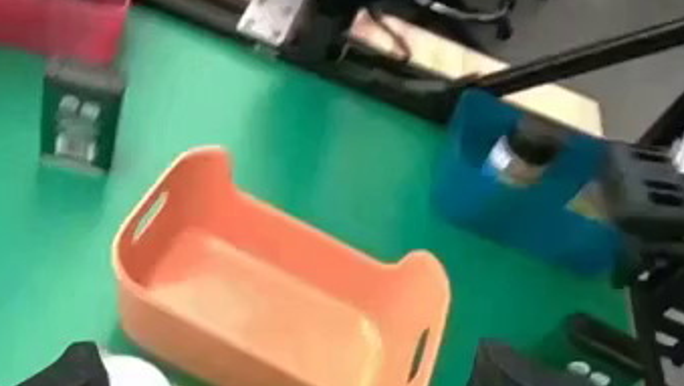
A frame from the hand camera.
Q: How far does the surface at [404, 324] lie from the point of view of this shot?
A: 0.476m
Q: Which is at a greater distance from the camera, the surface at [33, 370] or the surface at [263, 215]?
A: The surface at [263, 215]
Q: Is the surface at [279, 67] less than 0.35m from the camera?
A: No
